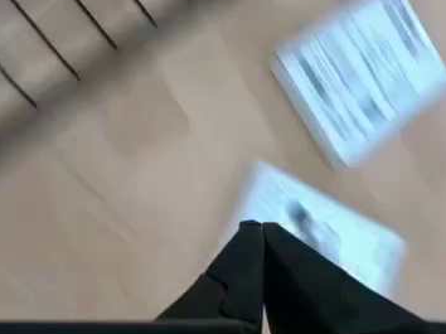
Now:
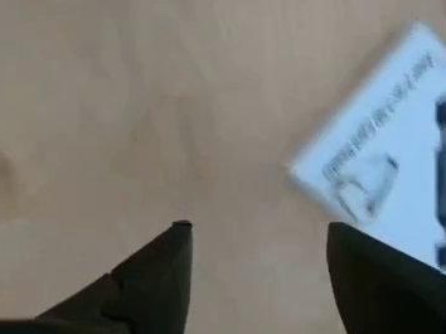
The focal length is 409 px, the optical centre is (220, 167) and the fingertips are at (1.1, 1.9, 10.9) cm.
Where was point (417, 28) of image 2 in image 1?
[261, 165]
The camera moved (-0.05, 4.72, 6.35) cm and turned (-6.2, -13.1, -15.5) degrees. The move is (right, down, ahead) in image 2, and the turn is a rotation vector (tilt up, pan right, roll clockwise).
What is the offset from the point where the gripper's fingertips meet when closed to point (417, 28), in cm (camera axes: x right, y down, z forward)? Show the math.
Match in image 1: (261, 165)
Lens distortion: small
With the camera's turn undone = (261, 165) rotated by (6.2, 13.1, 15.5) degrees = (364, 144)
Shift in y = 144 - 28 = 116 px
Pixels from centre = 144 - 167 = -23 px
Depth = (focal length * move down - pixels from centre * move ahead) / shift = (409 * 4.72 - (-23) * 6.35) / 116 = (1930.48 - (-146.05)) / 116 = 2076.53 / 116 = 17.9 cm
Right of the camera = (x - centre x) * depth / focal length = (417 - 220) * 17.9 / 409 = 8.6 cm
Down from the camera = (y - centre y) * depth / focal length = (28 - 167) * 17.9 / 409 = -6.1 cm
From the fingertips = (right, down, depth) - fingertips = (8.6, -6.1, 17.9) - (1.1, 1.9, 10.9) = (7.5, -8.0, 7.0) cm
Between the fingers? no
